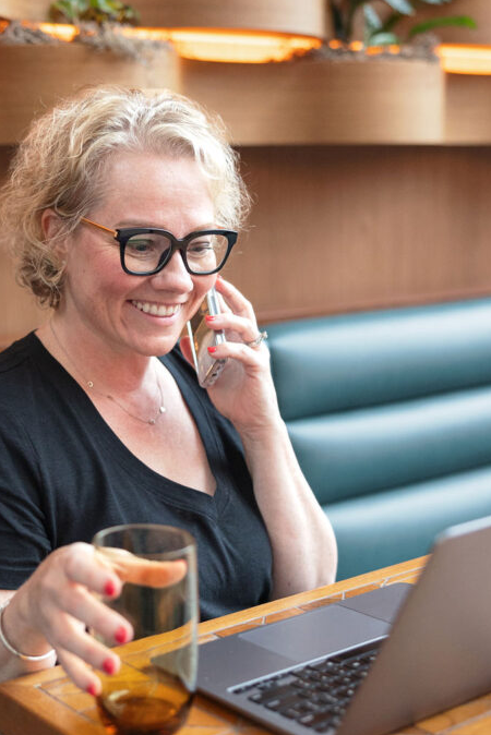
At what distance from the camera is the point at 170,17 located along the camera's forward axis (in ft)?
6.96

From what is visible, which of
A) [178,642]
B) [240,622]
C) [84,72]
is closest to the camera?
[178,642]

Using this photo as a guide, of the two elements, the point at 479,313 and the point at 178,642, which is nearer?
the point at 178,642

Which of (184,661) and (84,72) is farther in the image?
(84,72)

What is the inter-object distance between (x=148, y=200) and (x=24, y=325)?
1.00 m

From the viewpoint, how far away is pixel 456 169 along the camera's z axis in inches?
115

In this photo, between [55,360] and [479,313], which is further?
[479,313]

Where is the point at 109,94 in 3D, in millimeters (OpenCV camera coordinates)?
(-175, -352, 1393)

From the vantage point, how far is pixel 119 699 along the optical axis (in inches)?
32.9

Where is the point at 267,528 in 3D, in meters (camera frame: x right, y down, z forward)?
(0.03, 0.21, 1.44)

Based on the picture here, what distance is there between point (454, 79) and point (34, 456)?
1.89m

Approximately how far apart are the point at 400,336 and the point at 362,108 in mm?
533

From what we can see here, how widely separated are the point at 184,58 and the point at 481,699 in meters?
1.60

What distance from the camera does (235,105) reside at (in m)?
2.28

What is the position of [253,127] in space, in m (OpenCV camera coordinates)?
(0.02, -0.51, 2.30)

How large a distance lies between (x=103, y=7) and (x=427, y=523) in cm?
119

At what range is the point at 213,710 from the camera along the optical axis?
2.97 feet

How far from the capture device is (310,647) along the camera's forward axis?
1.02m

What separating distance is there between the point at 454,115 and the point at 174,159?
1.60 m

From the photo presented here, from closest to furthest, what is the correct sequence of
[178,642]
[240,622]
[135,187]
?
[178,642], [240,622], [135,187]

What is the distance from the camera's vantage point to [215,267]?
54.0 inches

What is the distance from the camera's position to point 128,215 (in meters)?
1.29

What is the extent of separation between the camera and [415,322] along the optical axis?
221cm
